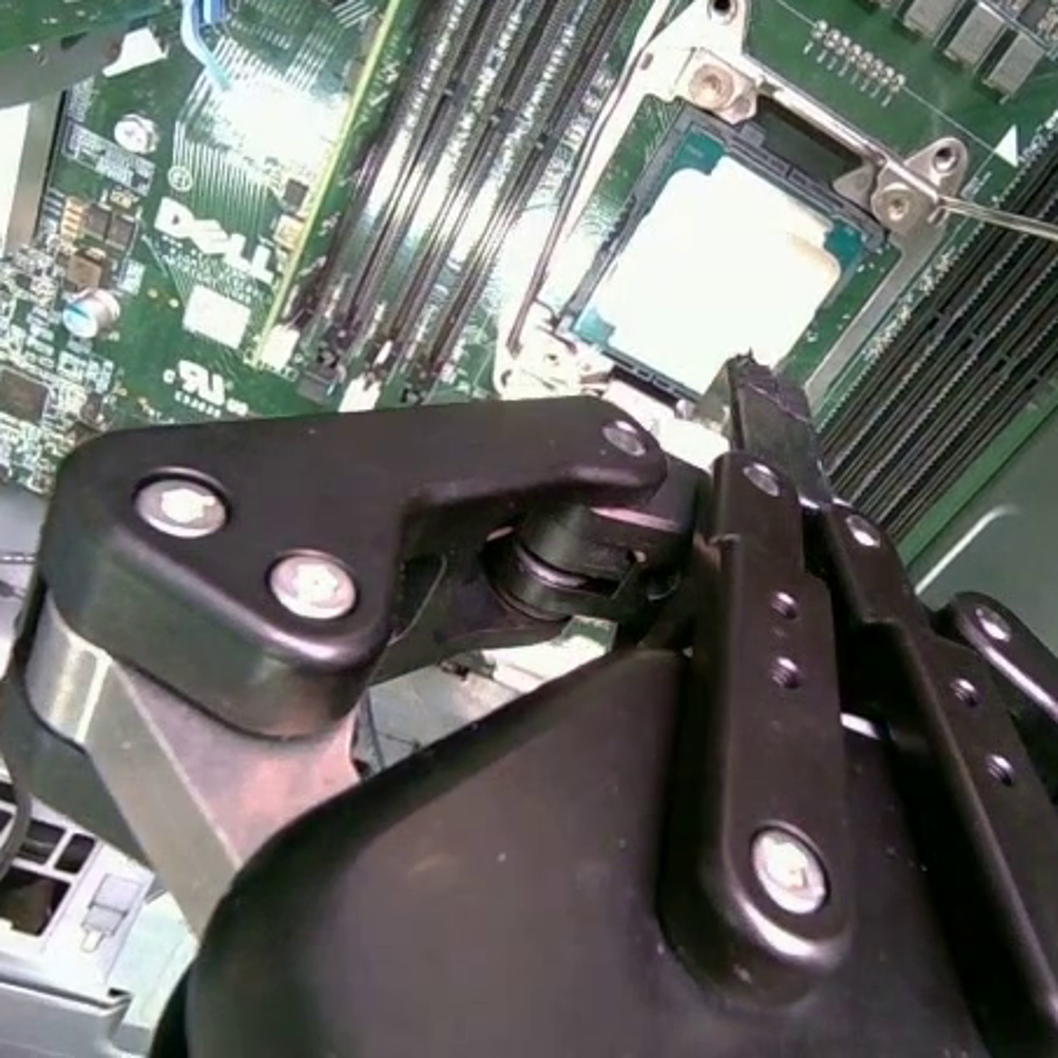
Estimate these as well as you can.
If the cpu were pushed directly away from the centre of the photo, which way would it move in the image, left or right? right
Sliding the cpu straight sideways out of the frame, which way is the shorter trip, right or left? right
